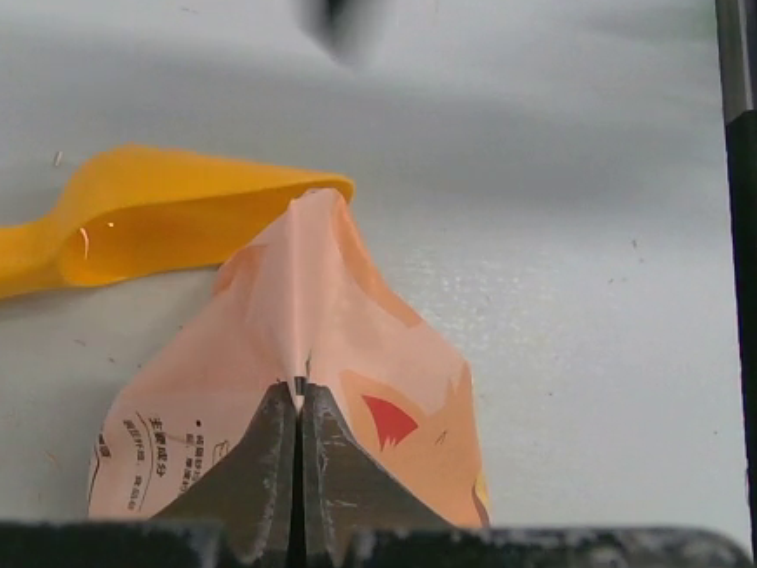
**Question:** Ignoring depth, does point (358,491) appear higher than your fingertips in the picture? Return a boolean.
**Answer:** false

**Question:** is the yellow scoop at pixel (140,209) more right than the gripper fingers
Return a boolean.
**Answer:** false

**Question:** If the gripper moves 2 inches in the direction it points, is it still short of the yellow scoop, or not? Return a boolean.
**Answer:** true

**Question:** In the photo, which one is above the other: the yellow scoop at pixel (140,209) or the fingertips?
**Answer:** the yellow scoop at pixel (140,209)

